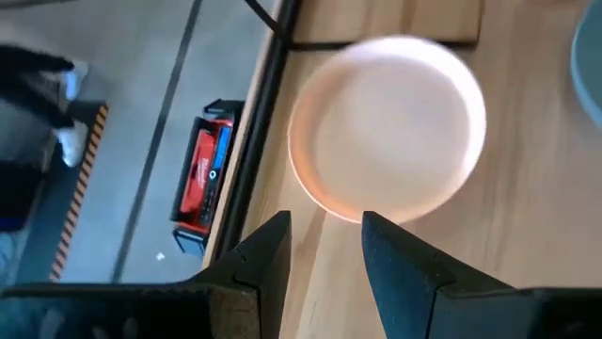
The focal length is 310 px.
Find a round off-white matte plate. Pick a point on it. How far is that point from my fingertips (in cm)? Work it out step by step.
Where the fingertips would meet: at (331, 225), depth ~ 11.0 cm
Round off-white matte plate: at (388, 123), depth ~ 30.9 cm
Ahead = object depth - fingertip depth = 30.9 - 11.0 = 19.9 cm
Right of the fingertips ~ 7.6 cm
Down from the fingertips ~ -6.8 cm
Total distance = sqrt(ahead**2 + right**2 + down**2) = sqrt(19.9**2 + 7.6**2 + (-6.8)**2) = 22.4 cm
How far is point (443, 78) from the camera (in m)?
0.288
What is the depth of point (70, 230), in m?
1.966
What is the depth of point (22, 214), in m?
2.180
